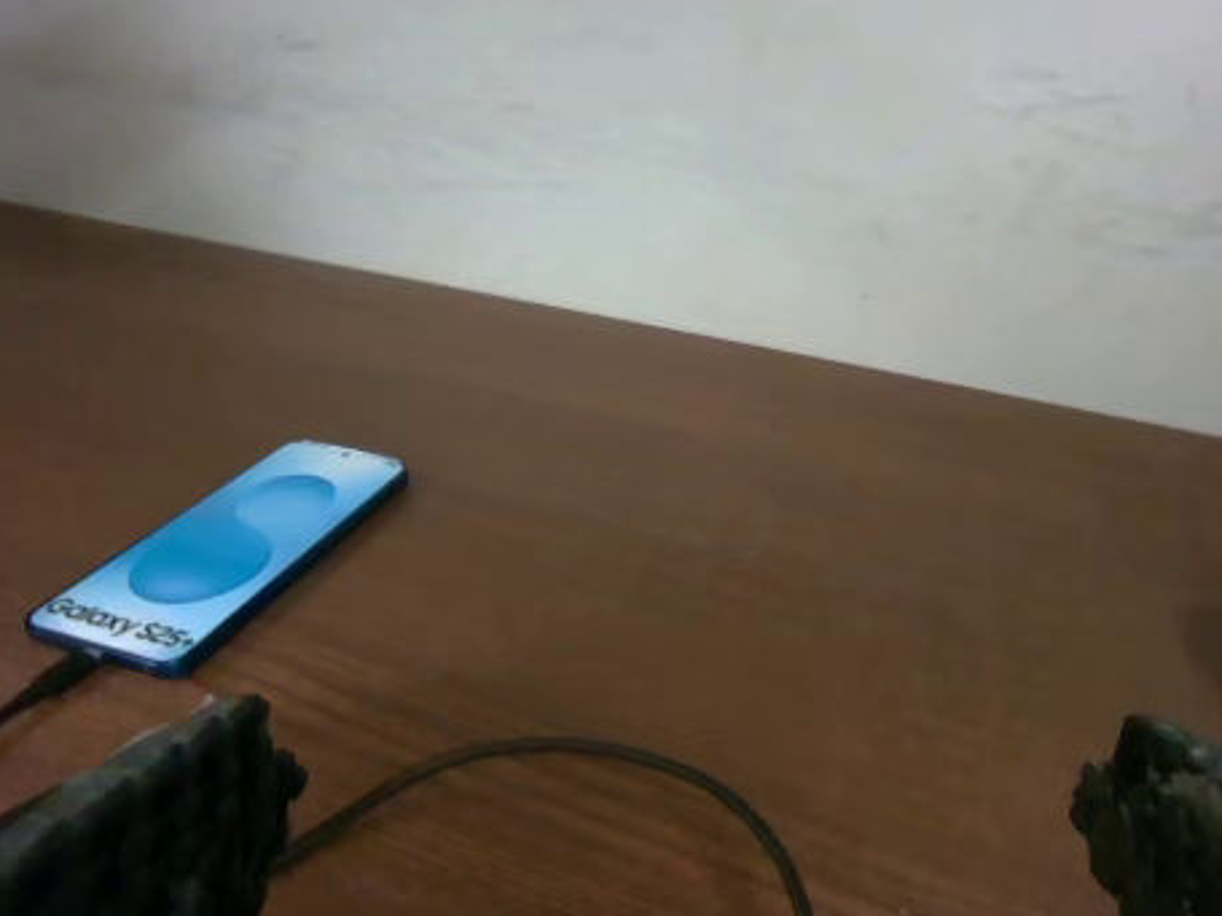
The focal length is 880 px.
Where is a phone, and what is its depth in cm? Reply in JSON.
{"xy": [159, 605], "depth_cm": 34.8}
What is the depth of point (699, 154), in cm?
60.3
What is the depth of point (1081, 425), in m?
0.58
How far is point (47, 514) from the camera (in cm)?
40.9
